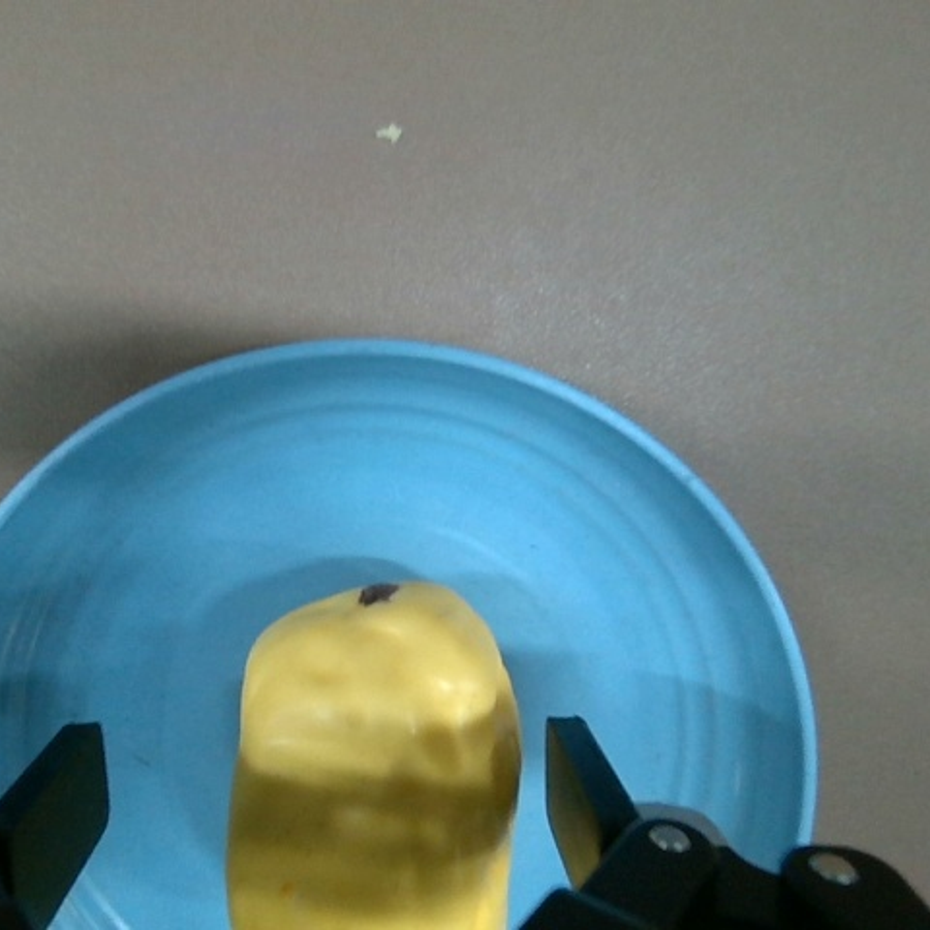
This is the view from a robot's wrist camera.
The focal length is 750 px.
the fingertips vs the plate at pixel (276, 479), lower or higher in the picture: lower
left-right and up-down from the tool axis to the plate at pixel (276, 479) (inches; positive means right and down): -0.5, -2.2
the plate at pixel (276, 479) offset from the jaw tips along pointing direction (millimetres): 11
